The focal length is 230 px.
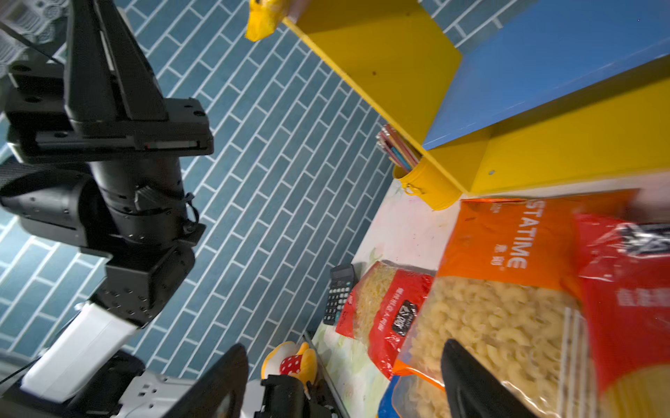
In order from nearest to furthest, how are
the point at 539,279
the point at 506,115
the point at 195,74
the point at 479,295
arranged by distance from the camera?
the point at 539,279 < the point at 479,295 < the point at 506,115 < the point at 195,74

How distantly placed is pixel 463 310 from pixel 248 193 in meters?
0.58

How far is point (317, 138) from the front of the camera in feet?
2.40

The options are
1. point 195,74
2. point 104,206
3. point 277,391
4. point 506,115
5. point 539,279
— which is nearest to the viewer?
point 104,206

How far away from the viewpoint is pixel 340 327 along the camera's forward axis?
1.708 ft

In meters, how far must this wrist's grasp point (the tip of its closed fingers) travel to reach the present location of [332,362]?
0.52

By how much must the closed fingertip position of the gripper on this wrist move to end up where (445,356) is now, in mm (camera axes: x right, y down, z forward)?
(40, -2, -6)

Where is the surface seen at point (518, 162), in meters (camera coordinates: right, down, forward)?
(0.291, -0.085, 0.389)

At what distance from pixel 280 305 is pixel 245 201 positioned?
0.990 ft

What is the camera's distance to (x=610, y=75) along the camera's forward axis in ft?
0.67

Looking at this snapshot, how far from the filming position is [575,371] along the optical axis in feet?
0.58

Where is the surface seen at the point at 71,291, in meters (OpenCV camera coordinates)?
(-0.599, 0.152, 0.527)

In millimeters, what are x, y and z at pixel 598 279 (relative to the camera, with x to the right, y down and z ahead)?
(211, 47, 193)

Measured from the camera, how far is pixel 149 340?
22.84 inches

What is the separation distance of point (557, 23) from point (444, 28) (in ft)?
1.00

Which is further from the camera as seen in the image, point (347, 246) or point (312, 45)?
point (347, 246)

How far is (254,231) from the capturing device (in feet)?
2.19

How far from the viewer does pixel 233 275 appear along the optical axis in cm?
65.2

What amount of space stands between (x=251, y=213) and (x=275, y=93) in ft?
1.08

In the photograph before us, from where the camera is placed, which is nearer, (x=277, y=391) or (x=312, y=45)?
(x=312, y=45)

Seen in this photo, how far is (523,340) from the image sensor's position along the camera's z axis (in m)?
0.21

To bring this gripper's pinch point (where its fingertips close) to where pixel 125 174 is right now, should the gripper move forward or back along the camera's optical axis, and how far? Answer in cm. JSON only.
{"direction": "forward", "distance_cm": 6.6}

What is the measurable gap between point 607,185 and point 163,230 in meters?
0.48

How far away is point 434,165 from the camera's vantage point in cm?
43.9

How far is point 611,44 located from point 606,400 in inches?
10.58

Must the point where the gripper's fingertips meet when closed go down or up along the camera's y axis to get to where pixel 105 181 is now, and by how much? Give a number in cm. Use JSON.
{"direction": "up", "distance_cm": 7.4}
